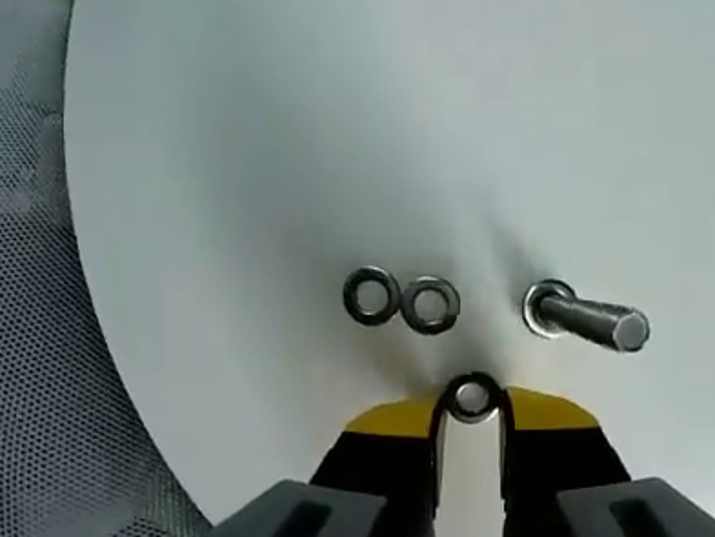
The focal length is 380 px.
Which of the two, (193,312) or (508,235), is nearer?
(508,235)

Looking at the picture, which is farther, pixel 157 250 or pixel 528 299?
pixel 157 250

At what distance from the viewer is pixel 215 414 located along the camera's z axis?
0.462ft

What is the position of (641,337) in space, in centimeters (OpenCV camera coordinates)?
(5.4, 1.6, 6.0)

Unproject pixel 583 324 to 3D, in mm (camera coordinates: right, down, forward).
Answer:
(51, 14, 78)

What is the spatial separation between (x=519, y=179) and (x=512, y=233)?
0.019m

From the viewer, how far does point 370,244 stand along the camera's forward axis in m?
0.129

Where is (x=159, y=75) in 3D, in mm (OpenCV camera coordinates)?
(-100, -84, 149)

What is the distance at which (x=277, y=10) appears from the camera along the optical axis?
0.452 feet

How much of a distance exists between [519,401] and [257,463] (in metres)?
0.105

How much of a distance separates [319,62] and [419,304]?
0.098m

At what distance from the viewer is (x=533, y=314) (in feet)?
0.383

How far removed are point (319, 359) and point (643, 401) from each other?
12.2cm

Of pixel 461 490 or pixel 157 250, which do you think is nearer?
pixel 461 490

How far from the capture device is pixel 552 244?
118 mm

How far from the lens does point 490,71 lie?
4.79 inches

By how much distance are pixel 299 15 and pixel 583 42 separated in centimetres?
11.9

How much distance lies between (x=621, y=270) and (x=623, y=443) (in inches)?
2.77

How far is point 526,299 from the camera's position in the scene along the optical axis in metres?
0.118

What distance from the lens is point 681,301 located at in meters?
0.108

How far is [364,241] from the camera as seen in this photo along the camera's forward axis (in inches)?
5.10
